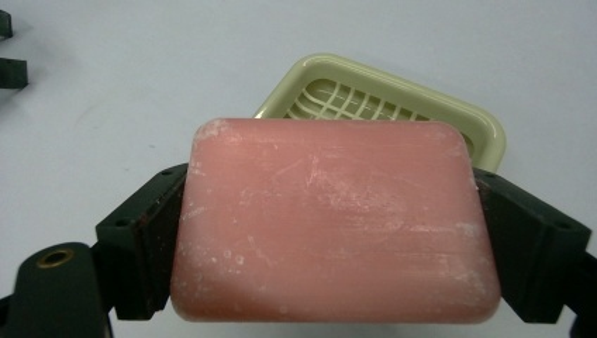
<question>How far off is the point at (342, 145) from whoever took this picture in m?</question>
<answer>0.078 meters</answer>
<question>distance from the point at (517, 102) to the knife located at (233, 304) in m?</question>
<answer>knife not visible</answer>
